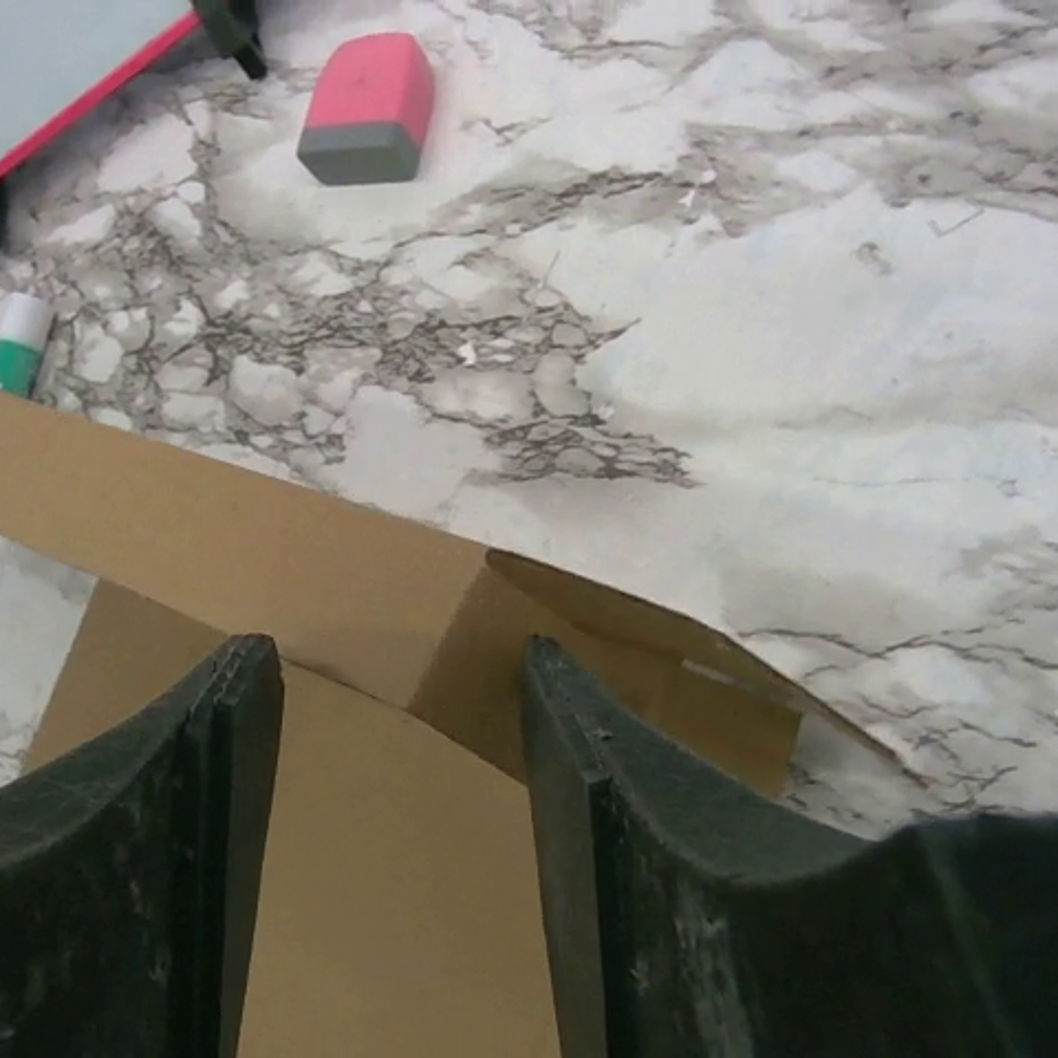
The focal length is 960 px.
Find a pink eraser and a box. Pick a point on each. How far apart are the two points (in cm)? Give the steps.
Pink eraser: at (369, 109), depth ~ 34.4 cm
Box: at (395, 959), depth ~ 28.2 cm
Offset across the image ~ 28.0 cm
Depth offset = 34.4 - 28.2 = 6.2 cm
Distance = sqrt(offset across the image**2 + depth offset**2) = sqrt(28.0**2 + 6.2**2) = 28.7 cm
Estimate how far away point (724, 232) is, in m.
0.297
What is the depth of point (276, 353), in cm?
36.3
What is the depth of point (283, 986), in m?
0.295
